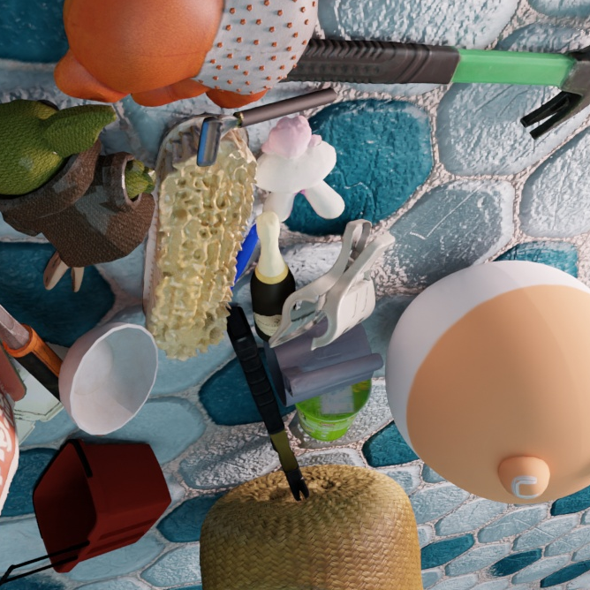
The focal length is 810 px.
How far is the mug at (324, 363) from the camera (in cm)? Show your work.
Edges: (270, 376), (369, 342)
True span across the view: about 11.4 cm
Span in the image = sqrt((369 - 270)^2 + (376 - 342)^2) = 105 px
Distance = focal length * true span / span in the image = 810 * 11.4 / 105 = 87.9 cm
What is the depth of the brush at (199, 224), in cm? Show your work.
Edges: (202, 116), (171, 359)
True span across the view: about 21.9 cm
Span in the image = sqrt((202 - 171)^2 + (359 - 116)^2) = 245 px
Distance = focal length * true span / span in the image = 810 * 21.9 / 245 = 72.4 cm
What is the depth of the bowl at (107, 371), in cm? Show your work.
Edges: (107, 323), (107, 434)
True span across the view: about 10.2 cm
Span in the image = 434 - 323 = 111 px
Distance = focal length * true span / span in the image = 810 * 10.2 / 111 = 74.4 cm
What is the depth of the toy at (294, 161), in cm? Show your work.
Edges: (284, 117), (283, 221)
True span across the view: about 9.1 cm
Span in the image = sqrt((284 - 283)^2 + (221 - 117)^2) = 104 px
Distance = focal length * true span / span in the image = 810 * 9.1 / 104 = 70.9 cm
